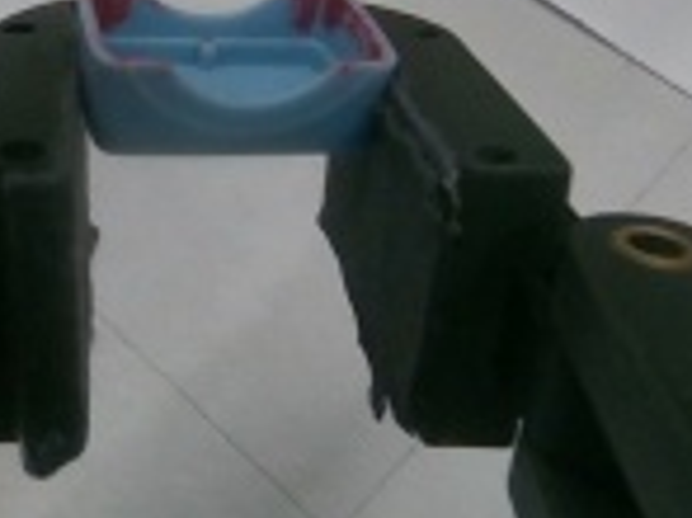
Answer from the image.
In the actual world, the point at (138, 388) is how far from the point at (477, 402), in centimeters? 6.4
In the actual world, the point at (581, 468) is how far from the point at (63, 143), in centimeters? 4.9
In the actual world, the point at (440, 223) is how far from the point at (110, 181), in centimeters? 8.7
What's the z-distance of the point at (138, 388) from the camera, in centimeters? 14.4
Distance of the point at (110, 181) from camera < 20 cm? yes
